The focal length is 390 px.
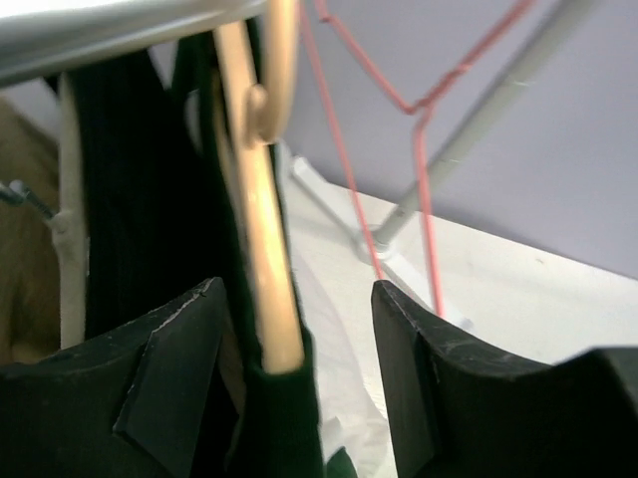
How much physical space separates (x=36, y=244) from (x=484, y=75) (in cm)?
45.9

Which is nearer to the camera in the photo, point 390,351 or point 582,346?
point 390,351

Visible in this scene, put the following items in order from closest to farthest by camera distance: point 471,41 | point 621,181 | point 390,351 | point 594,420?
point 594,420 → point 390,351 → point 471,41 → point 621,181

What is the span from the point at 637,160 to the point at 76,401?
0.611 meters

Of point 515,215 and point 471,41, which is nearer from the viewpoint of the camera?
point 471,41

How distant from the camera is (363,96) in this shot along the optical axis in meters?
0.491

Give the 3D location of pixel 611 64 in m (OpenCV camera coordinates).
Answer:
(0.296, -0.176, 0.382)

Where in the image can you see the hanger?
(264, 249)

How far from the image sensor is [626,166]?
0.483 meters

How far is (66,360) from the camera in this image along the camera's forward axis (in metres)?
0.072

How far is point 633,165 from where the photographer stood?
0.479m

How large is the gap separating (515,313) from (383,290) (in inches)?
22.28

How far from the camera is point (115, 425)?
0.071m

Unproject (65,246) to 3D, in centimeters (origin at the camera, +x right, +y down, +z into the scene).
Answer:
(-8.0, 0.1, 12.6)

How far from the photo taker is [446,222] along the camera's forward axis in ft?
2.135

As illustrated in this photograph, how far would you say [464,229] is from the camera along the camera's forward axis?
0.651 meters

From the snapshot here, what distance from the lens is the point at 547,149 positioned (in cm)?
49.2

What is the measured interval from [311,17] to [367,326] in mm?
394
